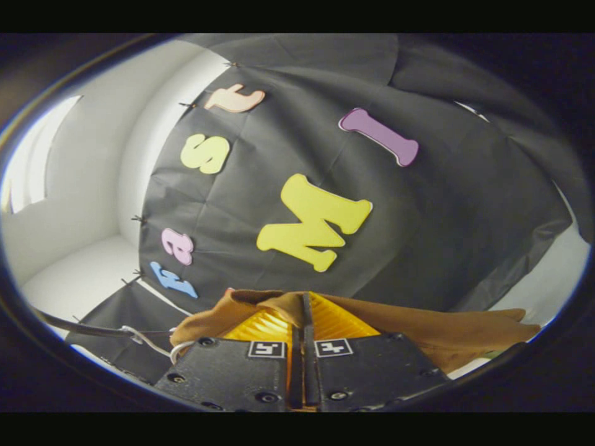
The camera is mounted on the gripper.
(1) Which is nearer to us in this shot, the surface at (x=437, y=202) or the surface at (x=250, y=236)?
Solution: the surface at (x=437, y=202)
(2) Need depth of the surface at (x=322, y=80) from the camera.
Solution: 50.1 cm
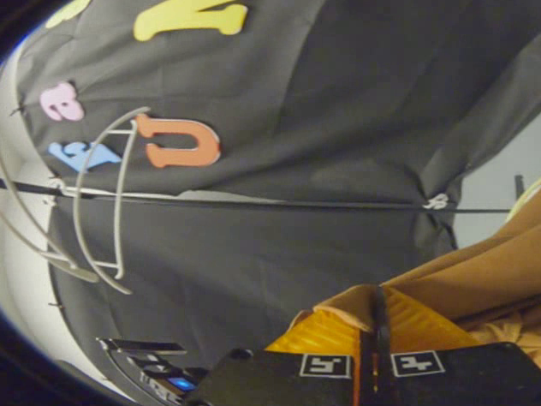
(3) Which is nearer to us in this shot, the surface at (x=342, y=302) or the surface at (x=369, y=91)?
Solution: the surface at (x=342, y=302)
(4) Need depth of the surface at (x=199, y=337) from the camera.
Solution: 123.1 cm
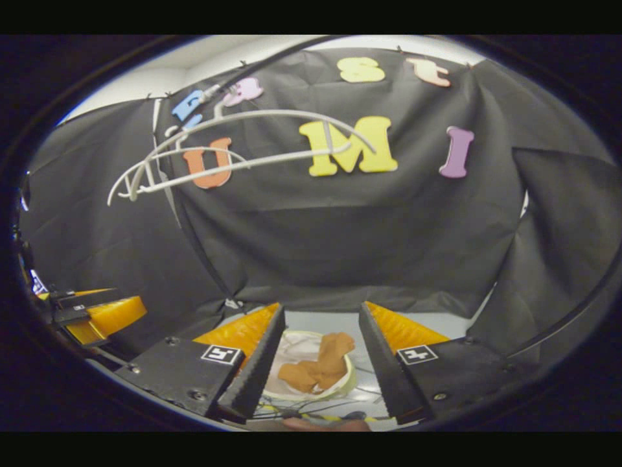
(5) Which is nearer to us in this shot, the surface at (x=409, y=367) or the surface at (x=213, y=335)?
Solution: the surface at (x=409, y=367)
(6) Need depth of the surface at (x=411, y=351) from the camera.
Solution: 6.9 cm
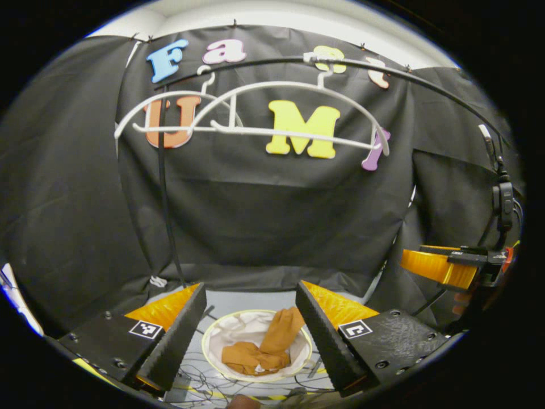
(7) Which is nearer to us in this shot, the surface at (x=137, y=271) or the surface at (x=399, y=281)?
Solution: the surface at (x=399, y=281)
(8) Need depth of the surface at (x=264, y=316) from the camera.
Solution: 49.1 cm
